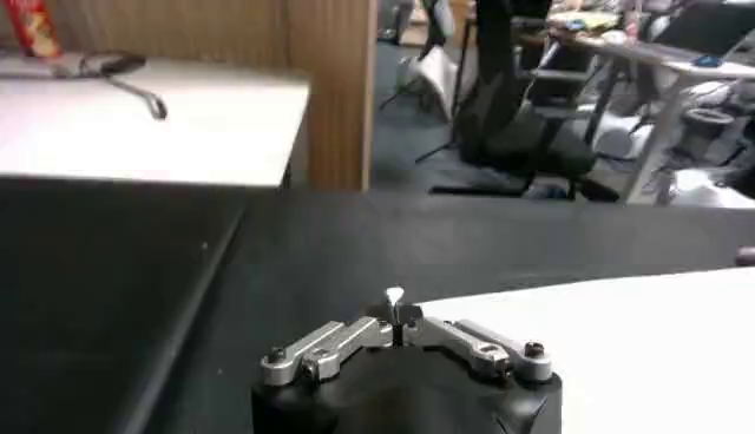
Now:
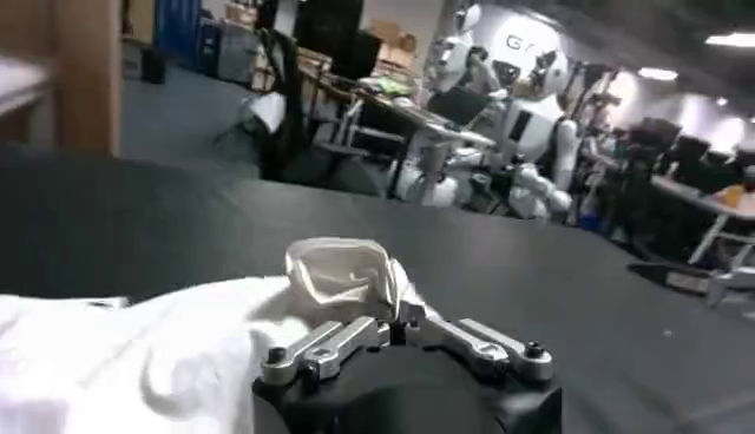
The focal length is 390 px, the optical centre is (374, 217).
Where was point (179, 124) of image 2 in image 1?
hidden
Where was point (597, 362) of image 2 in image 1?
out of view
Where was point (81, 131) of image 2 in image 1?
[329, 136]
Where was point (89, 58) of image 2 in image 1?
[336, 64]
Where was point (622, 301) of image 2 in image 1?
out of view
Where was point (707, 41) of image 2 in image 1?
out of view
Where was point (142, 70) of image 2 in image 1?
hidden
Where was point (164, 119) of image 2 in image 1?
hidden
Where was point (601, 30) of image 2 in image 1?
out of view
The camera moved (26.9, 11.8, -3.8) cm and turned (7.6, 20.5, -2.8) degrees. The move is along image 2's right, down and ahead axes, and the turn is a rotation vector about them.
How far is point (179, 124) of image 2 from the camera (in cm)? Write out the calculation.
Match in image 1: hidden, so can't triangulate
Depth ≈ 343.0 cm
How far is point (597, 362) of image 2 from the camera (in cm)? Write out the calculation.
Match in image 1: out of view, so can't triangulate
Depth ≈ 40.2 cm
